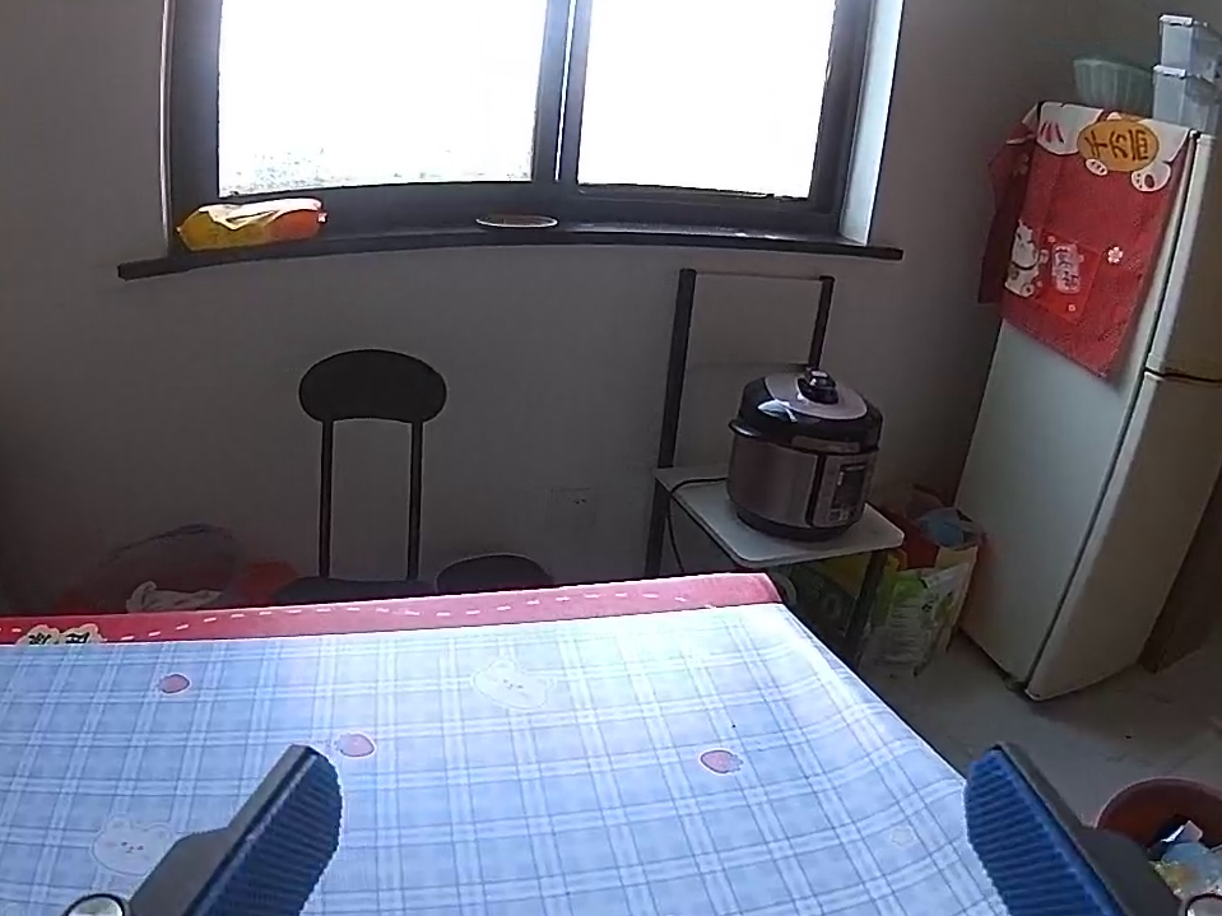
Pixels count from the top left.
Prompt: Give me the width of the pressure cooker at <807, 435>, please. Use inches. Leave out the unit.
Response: 10.4

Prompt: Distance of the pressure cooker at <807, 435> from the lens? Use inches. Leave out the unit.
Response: 52.6

